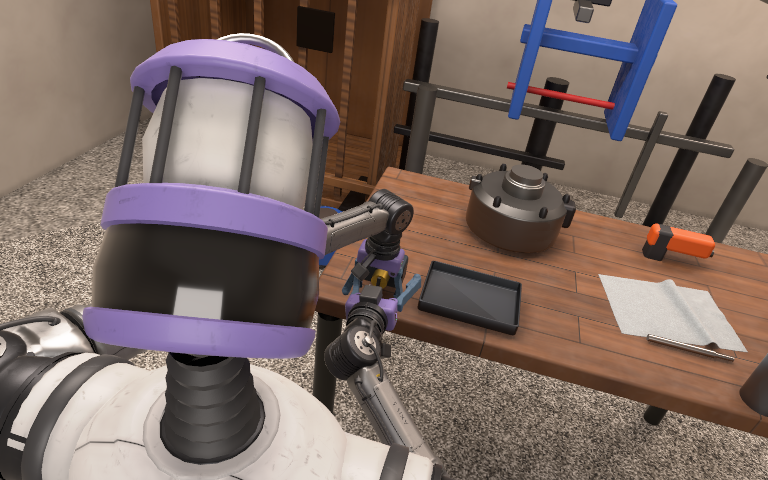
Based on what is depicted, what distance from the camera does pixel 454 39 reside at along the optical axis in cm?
322.9

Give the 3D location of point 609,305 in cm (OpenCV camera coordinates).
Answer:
(54.3, 15.8, 125.5)

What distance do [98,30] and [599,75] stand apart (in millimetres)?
2939

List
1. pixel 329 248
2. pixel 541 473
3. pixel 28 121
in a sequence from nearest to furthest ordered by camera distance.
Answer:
pixel 329 248
pixel 541 473
pixel 28 121

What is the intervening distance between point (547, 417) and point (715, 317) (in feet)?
2.743

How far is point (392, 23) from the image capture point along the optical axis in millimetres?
2336

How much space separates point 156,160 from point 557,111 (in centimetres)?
243.7

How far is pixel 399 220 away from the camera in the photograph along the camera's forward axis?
952 mm

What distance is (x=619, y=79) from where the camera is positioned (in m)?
2.335

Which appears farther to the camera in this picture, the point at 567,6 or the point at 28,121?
the point at 567,6

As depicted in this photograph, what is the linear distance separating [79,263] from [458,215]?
1765 mm

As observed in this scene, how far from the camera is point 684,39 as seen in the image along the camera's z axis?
2913 mm

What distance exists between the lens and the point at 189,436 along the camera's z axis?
1.213 ft

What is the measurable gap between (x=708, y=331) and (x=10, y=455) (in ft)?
4.346

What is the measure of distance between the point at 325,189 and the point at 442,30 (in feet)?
4.067

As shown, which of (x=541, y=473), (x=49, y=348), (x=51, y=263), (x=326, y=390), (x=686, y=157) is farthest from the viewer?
(x=686, y=157)

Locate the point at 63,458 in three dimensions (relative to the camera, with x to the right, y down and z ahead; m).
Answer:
(-0.263, 0.179, 0.427)

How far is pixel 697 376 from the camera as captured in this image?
109.4cm

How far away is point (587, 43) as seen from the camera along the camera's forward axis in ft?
7.077

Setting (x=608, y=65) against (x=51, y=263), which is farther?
(x=608, y=65)

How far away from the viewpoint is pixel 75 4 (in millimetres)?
2794

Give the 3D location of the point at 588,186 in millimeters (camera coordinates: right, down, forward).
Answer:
(1373, -359, 3501)

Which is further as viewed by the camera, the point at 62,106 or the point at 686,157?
the point at 62,106
